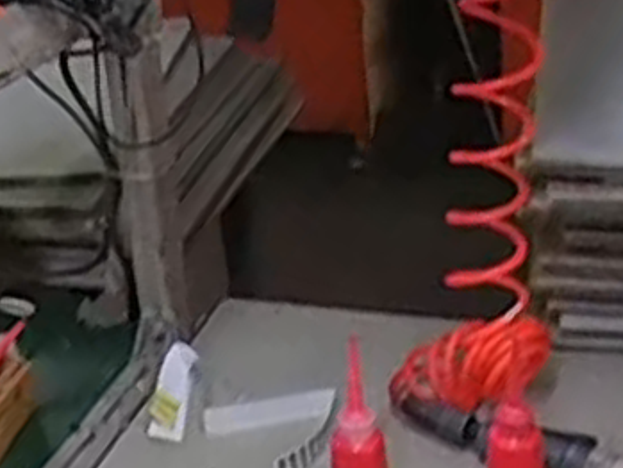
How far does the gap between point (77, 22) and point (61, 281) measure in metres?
0.46

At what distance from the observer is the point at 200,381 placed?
3.761ft

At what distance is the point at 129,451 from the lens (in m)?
1.07

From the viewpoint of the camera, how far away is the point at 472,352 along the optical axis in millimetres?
1078

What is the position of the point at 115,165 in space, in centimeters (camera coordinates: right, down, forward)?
(-18.6, -6.6, 114.0)

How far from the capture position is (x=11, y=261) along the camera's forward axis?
1387 millimetres

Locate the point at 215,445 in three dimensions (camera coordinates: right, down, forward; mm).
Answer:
(-86, 189, 1076)

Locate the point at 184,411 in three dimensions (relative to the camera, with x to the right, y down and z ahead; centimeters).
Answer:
(-11.7, 16.4, 111.2)

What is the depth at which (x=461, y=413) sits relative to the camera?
3.408 ft

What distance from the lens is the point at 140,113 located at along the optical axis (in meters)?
1.12

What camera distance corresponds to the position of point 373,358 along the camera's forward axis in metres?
1.18

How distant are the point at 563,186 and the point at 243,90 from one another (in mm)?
639

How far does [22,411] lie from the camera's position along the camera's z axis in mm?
1073

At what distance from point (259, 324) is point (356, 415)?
0.32 meters

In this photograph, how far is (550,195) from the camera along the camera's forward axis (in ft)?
3.50

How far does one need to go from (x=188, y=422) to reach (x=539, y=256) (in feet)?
1.21
